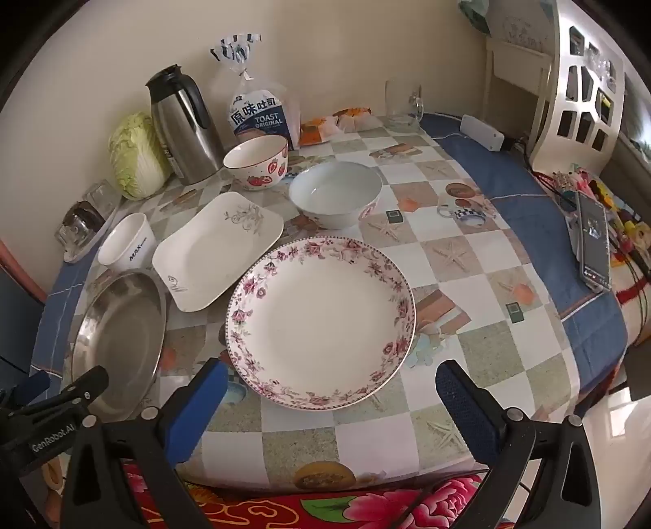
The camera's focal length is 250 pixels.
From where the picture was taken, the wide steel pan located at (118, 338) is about 27 centimeters away.
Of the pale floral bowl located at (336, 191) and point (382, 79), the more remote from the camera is point (382, 79).
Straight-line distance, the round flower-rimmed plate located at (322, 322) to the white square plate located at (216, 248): 19 centimeters.
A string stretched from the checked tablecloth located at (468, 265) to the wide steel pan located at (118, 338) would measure 49 centimeters.
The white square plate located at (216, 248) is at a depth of 32 centimeters.
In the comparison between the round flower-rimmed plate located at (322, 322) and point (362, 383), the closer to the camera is point (362, 383).
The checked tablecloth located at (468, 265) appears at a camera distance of 26 centimeters.
